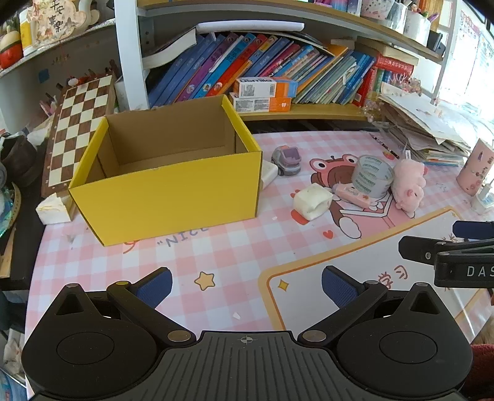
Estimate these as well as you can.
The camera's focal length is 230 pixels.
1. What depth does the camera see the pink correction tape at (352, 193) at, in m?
about 0.376 m
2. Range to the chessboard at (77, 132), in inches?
about 13.7 in
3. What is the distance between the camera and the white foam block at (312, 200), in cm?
about 33.7 cm
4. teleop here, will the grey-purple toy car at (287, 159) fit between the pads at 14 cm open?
yes
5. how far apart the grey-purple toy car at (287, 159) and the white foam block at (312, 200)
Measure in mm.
about 100 mm
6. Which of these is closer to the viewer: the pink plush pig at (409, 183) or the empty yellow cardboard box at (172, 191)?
the empty yellow cardboard box
